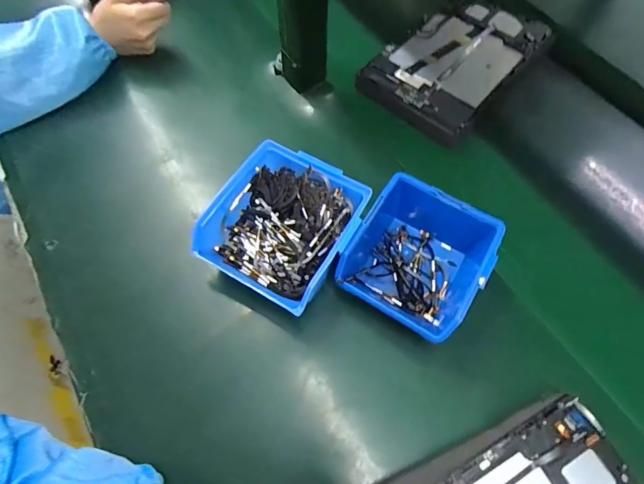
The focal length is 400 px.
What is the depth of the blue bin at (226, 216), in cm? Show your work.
Edges: (318, 159), (241, 284)
Physical size ≈ 14.7 cm
Apparent size = √((318 - 241)² + (284 - 159)²) = 147 px
Depth = focal length · physical size / apparent size = 400 · 14.7 / 147 = 40.0 cm
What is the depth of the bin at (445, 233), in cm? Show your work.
Edges: (454, 197), (383, 313)
Physical size ≈ 13.6 cm
Apparent size = √((454 - 383)² + (313 - 197)²) = 136 px
Depth = focal length · physical size / apparent size = 400 · 13.6 / 136 = 40.0 cm
